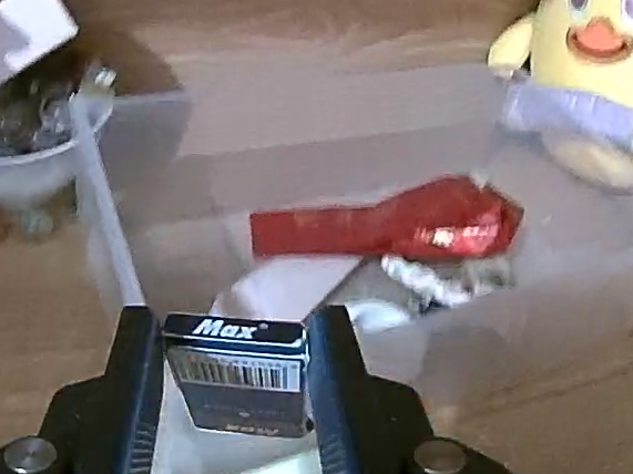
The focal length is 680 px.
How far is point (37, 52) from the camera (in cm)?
31.3
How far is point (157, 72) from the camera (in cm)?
42.1
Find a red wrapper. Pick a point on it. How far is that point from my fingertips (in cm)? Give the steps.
Where the fingertips would meet: at (236, 335), depth ≈ 13.1 cm
Red wrapper: at (450, 217), depth ≈ 31.8 cm
Forward = object depth - fingertip depth = 31.8 - 13.1 = 18.7 cm
Right of the fingertips ≈ 10.3 cm
Down from the fingertips ≈ -0.6 cm
Straight-line distance = sqrt(forward^2 + right^2 + down^2) = sqrt(18.7^2 + 10.3^2 + (-0.6)^2) = 21.4 cm
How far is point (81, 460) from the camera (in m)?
0.075
